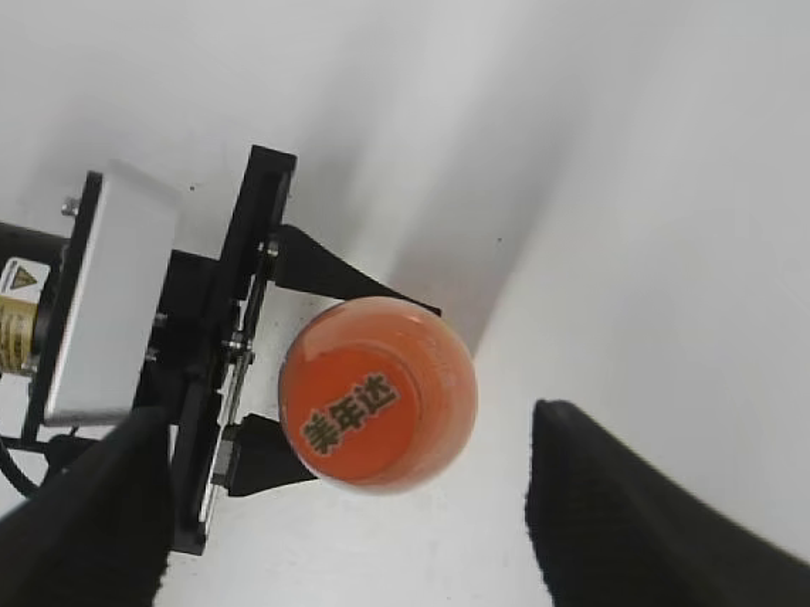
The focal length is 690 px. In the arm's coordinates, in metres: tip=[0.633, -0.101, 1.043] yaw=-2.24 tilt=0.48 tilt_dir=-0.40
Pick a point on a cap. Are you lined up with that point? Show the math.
Cap: pixel (376, 394)
Where the gripper would land: (369, 434)
Gap right in the image ≈ 0.002 m
Gap up in the image ≈ 0.009 m
Image right, in the arm's axes = (cos(yaw), sin(yaw)) = (cos(-2.24), sin(-2.24)) = (-0.620, -0.784)
Image up, in the arm's axes = (-sin(yaw), cos(yaw)) = (0.784, -0.620)
Move = gap right × image right + gap up × image up = 0.002 × (-0.620, -0.784) + 0.009 × (0.784, -0.620) = (0.006, -0.007) m
Target = tip + move = (0.633, -0.101) + (0.006, -0.007) = (0.639, -0.108) m
Distance to move = √(0.006² + (-0.007)²) = 0.009 m
Lined up (within 0.02 m)? 0.009 < 0.02, so yes
